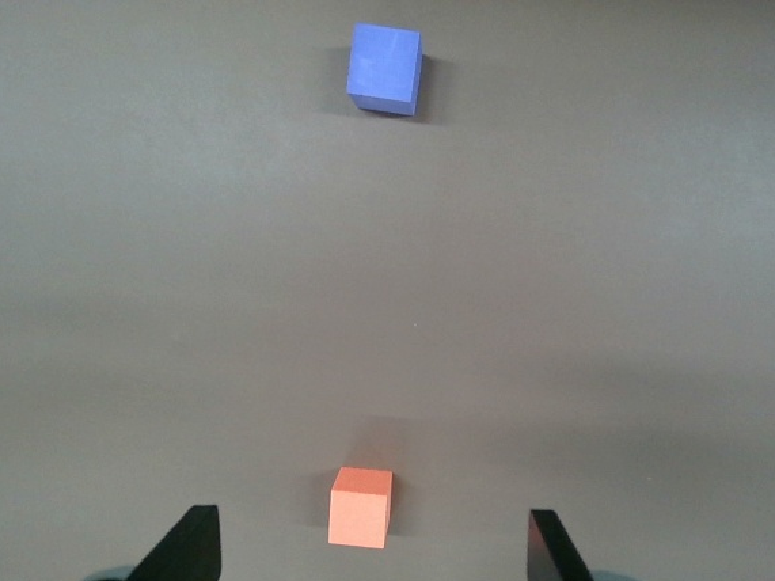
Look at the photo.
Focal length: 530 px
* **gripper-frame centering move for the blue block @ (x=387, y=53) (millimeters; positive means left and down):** (9, -267)
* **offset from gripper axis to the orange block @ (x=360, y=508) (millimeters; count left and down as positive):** (42, 178)
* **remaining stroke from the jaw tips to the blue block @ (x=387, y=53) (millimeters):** 334
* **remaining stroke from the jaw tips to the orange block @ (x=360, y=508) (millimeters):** 379
